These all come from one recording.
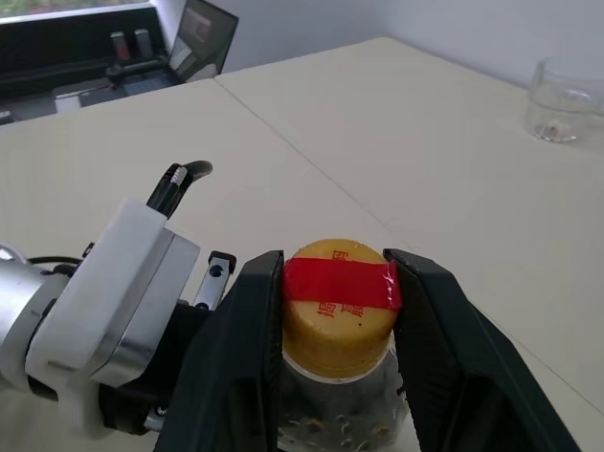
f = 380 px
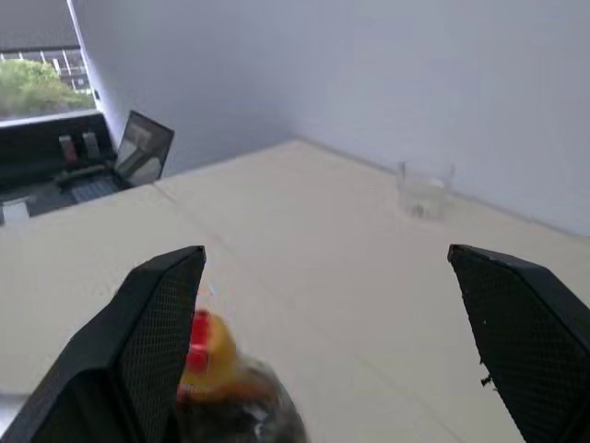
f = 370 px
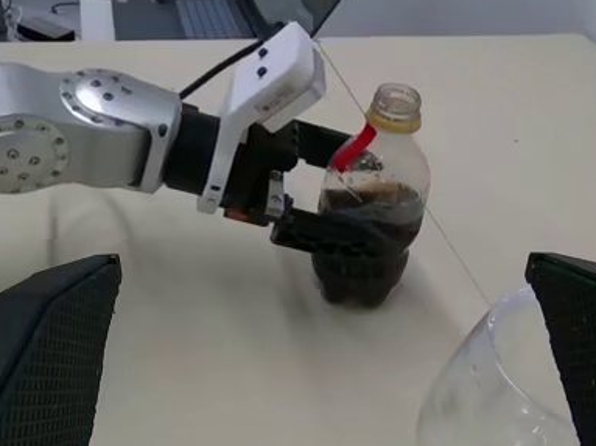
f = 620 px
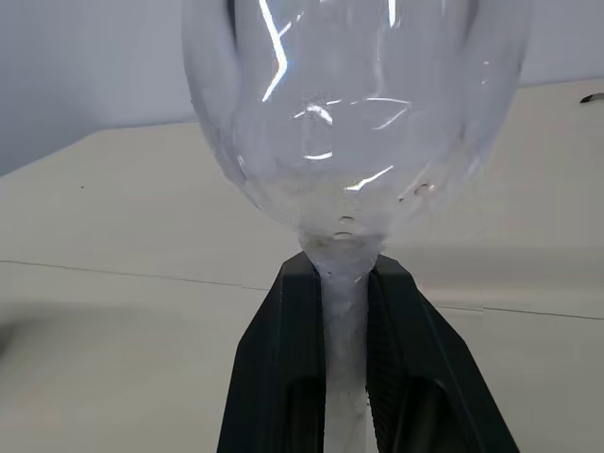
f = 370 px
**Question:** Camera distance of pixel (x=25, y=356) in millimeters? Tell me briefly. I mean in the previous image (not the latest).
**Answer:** 65 millimeters or so.

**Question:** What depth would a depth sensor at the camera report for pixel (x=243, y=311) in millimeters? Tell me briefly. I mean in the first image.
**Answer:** 67 millimeters from the camera.

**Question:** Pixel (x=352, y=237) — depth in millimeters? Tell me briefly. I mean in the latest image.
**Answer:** Somewhere near 70 millimeters.

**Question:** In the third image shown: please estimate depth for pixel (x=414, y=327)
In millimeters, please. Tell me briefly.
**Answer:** Roughly 415 millimeters.

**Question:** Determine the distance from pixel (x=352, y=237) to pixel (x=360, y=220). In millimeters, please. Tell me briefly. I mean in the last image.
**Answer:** Close to 5 millimeters.

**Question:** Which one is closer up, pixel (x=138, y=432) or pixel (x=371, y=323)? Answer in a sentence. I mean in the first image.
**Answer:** Pixel (x=371, y=323) sits closer.

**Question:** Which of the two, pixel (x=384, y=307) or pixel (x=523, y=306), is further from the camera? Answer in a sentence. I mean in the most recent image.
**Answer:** Pixel (x=523, y=306) is farther.

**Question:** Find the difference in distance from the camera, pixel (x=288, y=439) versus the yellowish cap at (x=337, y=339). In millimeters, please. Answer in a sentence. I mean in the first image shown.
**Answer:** I'd say 35 millimeters.

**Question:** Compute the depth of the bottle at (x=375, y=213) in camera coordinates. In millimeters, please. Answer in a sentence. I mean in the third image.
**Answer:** The camera is 366 millimeters from the bottle at (x=375, y=213).

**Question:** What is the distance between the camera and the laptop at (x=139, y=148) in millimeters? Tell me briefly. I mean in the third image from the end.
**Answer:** Depth: 969 millimeters.

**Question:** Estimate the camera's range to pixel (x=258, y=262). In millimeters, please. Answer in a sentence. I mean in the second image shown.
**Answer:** It's 494 millimeters away.

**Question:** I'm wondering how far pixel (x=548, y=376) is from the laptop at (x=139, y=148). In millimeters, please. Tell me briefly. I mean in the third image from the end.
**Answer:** Close to 1035 millimeters.

